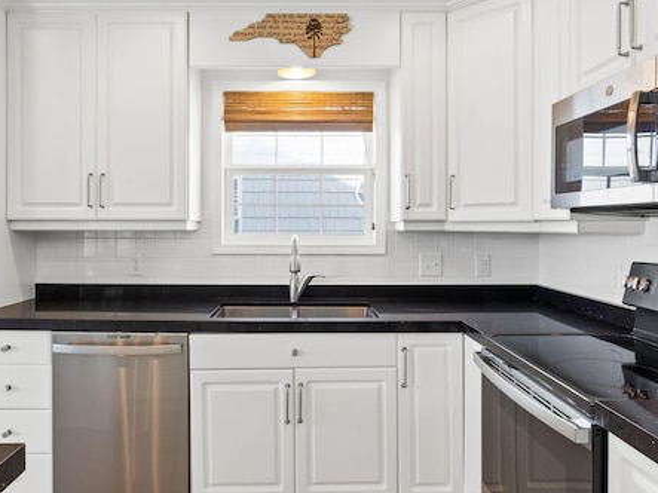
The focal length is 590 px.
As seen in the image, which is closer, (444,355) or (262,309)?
(444,355)

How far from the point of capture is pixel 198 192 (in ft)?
9.76

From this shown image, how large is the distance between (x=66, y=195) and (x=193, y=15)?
104cm

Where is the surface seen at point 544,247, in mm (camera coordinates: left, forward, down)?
(-1084, 3034, 1)

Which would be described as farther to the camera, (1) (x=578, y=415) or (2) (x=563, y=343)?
(2) (x=563, y=343)

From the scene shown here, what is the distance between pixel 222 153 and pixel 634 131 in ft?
6.79

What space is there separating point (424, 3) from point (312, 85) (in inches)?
27.2

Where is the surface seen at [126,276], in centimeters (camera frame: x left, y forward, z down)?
(106, 304, 16)

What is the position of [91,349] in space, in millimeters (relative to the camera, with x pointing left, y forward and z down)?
(978, 2392, 424)

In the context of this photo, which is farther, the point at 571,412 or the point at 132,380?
the point at 132,380

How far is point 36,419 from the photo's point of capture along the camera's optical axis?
2.41 meters

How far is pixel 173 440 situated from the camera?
2420mm

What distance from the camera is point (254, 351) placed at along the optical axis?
242 centimetres

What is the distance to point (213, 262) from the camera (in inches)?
121

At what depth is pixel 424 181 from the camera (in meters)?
2.79

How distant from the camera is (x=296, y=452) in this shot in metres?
2.45

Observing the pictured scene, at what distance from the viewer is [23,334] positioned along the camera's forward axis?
2.40 meters

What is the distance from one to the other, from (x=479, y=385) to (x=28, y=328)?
1.82 meters

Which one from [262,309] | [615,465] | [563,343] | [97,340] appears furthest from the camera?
[262,309]

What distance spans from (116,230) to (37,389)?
859mm

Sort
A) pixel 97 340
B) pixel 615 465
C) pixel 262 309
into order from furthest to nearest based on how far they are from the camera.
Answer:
pixel 262 309, pixel 97 340, pixel 615 465

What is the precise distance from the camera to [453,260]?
3.10m

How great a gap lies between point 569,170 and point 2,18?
2.55 m
